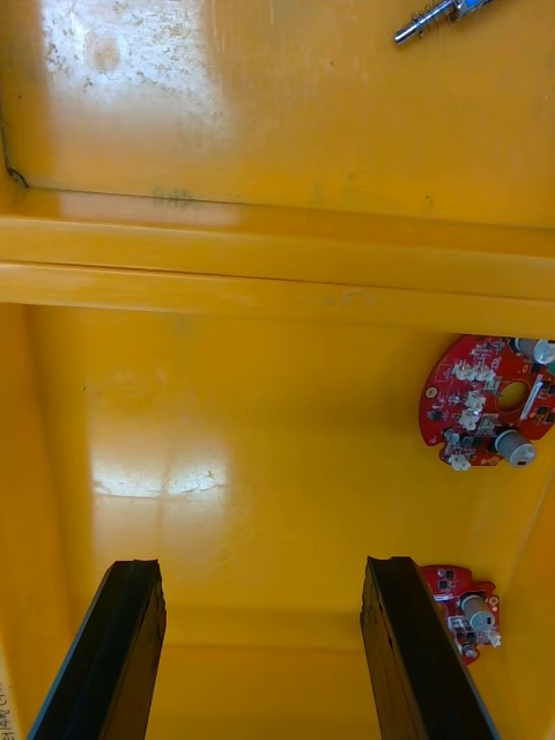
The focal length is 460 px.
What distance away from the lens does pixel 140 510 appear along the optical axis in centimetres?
28.1

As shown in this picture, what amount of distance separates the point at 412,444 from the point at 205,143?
0.194 meters

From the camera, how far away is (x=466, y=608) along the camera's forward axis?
11.85 inches

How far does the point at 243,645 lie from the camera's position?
33.0 centimetres

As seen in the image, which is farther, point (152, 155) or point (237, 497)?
point (237, 497)

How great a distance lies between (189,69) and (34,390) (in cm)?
17.5

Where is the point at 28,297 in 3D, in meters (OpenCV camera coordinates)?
(-0.086, -0.022, 0.162)

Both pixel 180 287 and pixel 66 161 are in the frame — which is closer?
pixel 180 287

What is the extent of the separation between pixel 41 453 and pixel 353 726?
0.268 m

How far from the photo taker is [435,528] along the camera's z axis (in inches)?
11.38

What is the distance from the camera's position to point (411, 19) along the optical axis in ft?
0.607

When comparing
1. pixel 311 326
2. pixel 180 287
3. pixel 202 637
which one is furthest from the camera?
pixel 202 637

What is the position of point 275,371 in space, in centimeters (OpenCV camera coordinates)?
(0.5, 0.7, 24.5)

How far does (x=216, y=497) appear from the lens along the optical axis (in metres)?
0.278

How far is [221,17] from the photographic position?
18.4cm

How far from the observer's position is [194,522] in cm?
28.5

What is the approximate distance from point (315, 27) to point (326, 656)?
38.2cm

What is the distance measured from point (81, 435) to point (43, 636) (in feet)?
0.441

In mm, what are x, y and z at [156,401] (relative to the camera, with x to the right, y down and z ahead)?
(-61, 24, 252)

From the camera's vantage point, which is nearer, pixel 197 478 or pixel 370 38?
pixel 370 38

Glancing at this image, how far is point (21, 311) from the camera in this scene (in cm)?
22.6

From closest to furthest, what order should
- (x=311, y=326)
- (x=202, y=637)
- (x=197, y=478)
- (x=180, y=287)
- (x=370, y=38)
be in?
(x=180, y=287) → (x=370, y=38) → (x=311, y=326) → (x=197, y=478) → (x=202, y=637)

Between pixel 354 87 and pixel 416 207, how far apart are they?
6.0 centimetres
